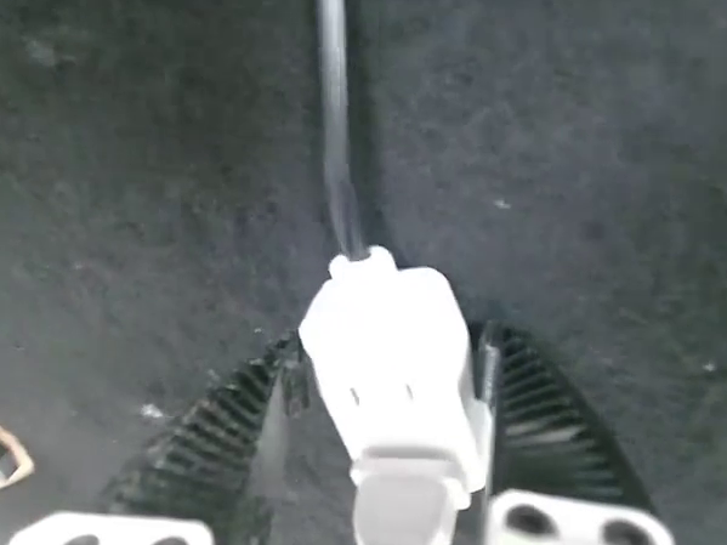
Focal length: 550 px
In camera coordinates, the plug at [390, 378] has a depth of 4.3 in.
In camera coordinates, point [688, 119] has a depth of 3.4 in.
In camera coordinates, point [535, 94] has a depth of 3.6 in.
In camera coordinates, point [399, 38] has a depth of 3.6 in.
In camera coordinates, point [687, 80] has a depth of 3.3 in.
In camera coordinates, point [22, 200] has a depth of 5.1 in.
